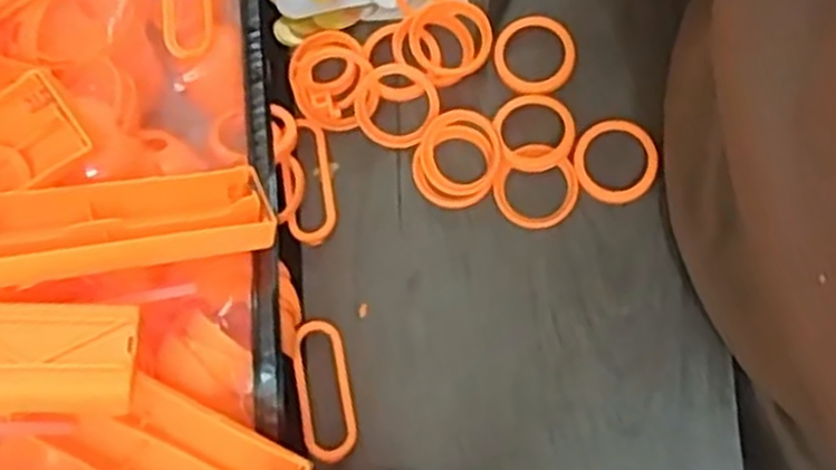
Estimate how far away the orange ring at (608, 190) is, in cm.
36.7
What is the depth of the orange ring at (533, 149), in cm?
36.9
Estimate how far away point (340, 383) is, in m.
0.344
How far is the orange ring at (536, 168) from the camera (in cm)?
36.4
